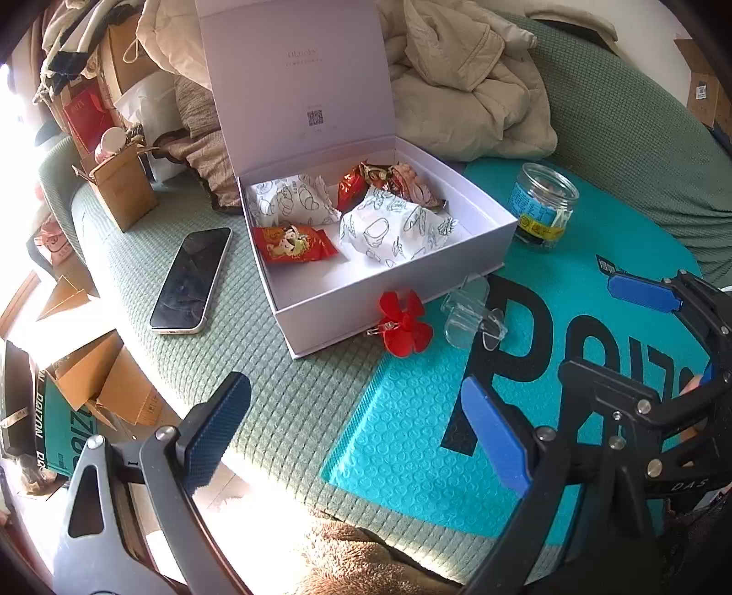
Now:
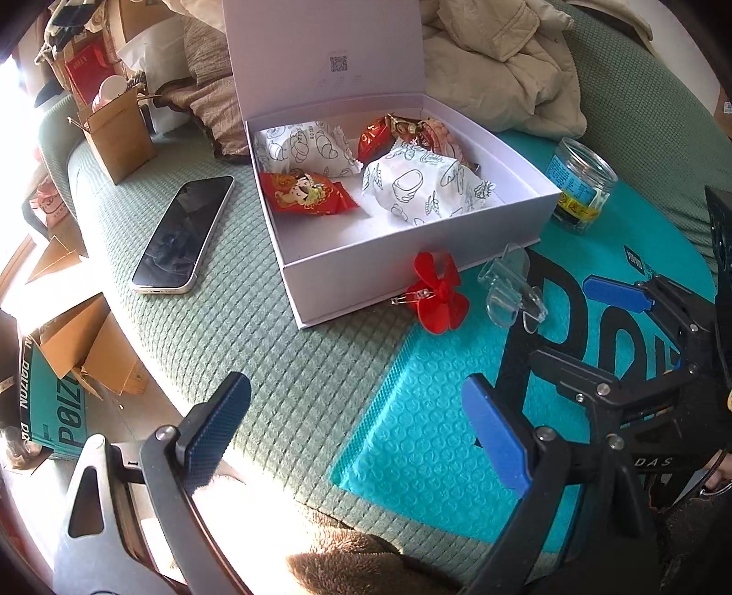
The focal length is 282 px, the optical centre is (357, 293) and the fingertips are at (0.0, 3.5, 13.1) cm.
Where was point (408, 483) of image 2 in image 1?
[385, 478]
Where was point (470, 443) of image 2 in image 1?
[437, 445]
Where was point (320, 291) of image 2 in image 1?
[308, 327]
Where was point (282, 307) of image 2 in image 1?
[279, 342]
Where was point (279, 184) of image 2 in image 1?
[270, 237]
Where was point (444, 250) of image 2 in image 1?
[408, 288]
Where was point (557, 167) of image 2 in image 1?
[518, 194]
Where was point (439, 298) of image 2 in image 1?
[404, 328]
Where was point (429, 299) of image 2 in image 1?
[395, 329]
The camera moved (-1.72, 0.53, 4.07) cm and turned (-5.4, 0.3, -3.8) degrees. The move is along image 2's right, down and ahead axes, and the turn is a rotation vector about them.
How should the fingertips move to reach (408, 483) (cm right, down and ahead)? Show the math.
Match in image 1: (385, 478)
Lens distortion: large, but it mostly cancels out here
Corrected for the turn = (385, 478) rotated by (5.4, -0.3, 3.8) degrees = (371, 443)
Parallax in y = 443 - 483 = -40 px
Pixels from centre = 443 - 293 = 150 px
Depth = (focal length * move down - pixels from centre * move ahead) / parallax = (282 * 0.53 - 150 * 4.07) / (-40) = (149.46 - 610.5) / (-40) = -461.04 / (-40) = 11.5 cm
Right of the camera ~ 2.5 cm
Down from the camera ~ 9.4 cm
From the fingertips = (right, down, depth) - fingertips = (2.5, 9.4, 11.5) - (0.0, 3.5, 13.1) = (2.5, 5.9, -1.6) cm
Is that point where the fingertips would close? no
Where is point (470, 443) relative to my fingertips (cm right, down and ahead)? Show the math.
Match in image 1: (437, 445)
Lens distortion: too large to triangulate
Depth ~ 13.2 cm
Right of the camera ~ 6.4 cm
Down from the camera ~ 8.4 cm
From the fingertips = (right, down, depth) - fingertips = (6.4, 8.4, 13.2) - (0.0, 3.5, 13.1) = (6.4, 4.9, 0.1) cm
Is that point where the fingertips would close? no
